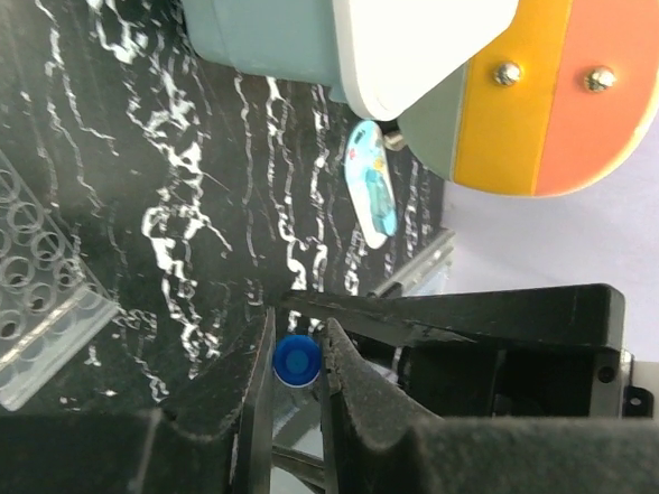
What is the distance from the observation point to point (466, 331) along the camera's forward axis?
18.6cm

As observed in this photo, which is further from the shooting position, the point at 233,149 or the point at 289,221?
the point at 289,221

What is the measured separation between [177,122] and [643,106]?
0.38 metres

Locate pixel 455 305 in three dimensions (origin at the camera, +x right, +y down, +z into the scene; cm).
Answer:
(5.0, 2.3, 19.5)

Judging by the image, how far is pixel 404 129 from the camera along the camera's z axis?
53.3 centimetres

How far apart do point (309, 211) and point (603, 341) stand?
346 millimetres

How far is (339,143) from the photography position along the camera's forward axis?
49.6cm

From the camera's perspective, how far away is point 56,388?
0.29 metres

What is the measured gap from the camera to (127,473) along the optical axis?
3.0 cm

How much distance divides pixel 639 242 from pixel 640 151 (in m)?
0.13

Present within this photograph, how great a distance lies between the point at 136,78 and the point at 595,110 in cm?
37.5

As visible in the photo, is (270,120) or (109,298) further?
(270,120)

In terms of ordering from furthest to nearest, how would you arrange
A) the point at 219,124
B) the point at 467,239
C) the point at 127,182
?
the point at 467,239, the point at 219,124, the point at 127,182

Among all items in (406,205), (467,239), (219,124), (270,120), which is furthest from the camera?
(467,239)

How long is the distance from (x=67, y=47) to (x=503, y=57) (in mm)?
364

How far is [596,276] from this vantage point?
0.74 metres

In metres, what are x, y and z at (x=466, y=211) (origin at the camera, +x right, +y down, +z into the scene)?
(0.224, -0.058, 0.809)

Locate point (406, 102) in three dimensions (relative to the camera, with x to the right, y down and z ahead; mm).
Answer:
(41, -77, 263)

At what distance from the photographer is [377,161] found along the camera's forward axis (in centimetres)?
56.3

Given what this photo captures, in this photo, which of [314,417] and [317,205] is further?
[314,417]

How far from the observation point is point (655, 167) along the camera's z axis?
0.65m

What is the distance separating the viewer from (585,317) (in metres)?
0.16

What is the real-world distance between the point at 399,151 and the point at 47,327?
1.475 feet
